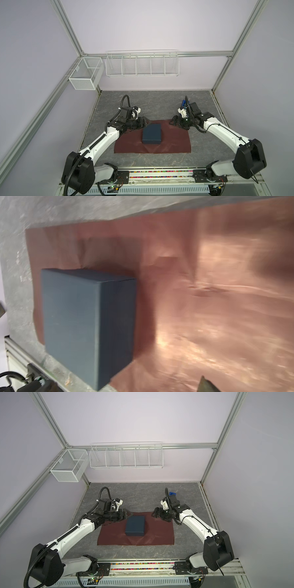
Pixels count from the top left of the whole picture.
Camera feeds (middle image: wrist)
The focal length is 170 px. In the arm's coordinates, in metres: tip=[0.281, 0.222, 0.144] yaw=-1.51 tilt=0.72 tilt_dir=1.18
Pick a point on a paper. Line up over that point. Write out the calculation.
Paper: at (248, 318)
Spot straight below the gripper: (195, 323)
Gap right in the picture ≈ 0.050 m
Gap up in the picture ≈ 0.015 m
Picture right, in the arm's axes = (cos(yaw), sin(yaw)) = (cos(-1.51), sin(-1.51)) = (0.061, -0.998)
Picture up, in the arm's axes = (-sin(yaw), cos(yaw)) = (0.998, 0.061)
Move = gap right * picture right + gap up * picture up = 0.050 * (0.061, -0.998) + 0.015 * (0.998, 0.061) = (0.018, -0.049) m
Target = tip + move = (0.281, 0.222) + (0.018, -0.049) = (0.299, 0.173) m
Distance to move = sqrt(0.018^2 + (-0.049)^2) = 0.052 m
Lined up already (within 0.02 m)? 0.052 >= 0.02, so no
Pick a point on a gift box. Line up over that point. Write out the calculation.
Gift box: at (71, 326)
Spot straight below the gripper: (195, 323)
Gap right in the picture ≈ -0.132 m
Gap up in the picture ≈ -0.010 m
Picture right, in the arm's axes = (cos(yaw), sin(yaw)) = (cos(-1.51), sin(-1.51)) = (0.061, -0.998)
Picture up, in the arm's axes = (-sin(yaw), cos(yaw)) = (0.998, 0.061)
Move = gap right * picture right + gap up * picture up = -0.132 * (0.061, -0.998) + (-0.010) * (0.998, 0.061) = (-0.018, 0.131) m
Target = tip + move = (0.281, 0.222) + (-0.018, 0.131) = (0.263, 0.353) m
Distance to move = sqrt((-0.018)^2 + 0.131^2) = 0.132 m
Lined up already (within 0.02 m)? 0.132 >= 0.02, so no
